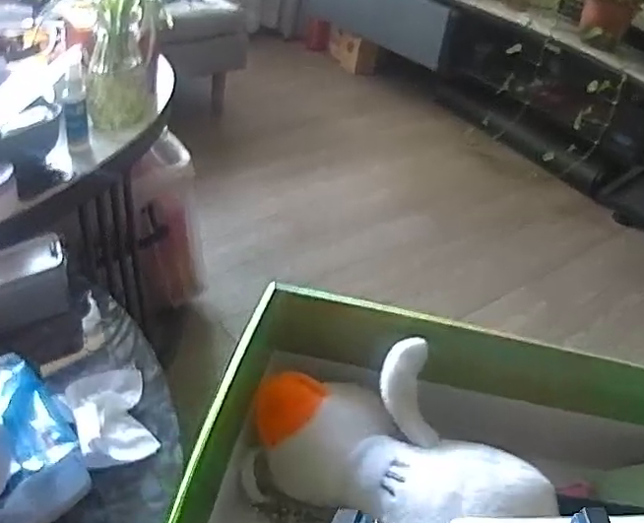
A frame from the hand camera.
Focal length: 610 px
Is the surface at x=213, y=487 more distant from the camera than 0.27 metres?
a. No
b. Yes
a
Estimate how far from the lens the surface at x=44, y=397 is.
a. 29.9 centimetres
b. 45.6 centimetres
b
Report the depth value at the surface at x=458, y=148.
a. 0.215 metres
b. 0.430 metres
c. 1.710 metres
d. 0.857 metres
c
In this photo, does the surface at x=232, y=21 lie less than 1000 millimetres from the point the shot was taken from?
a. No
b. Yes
a
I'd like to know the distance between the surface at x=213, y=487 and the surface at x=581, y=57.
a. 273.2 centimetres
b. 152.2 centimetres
b
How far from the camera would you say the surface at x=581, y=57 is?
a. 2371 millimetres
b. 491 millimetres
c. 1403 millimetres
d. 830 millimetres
c
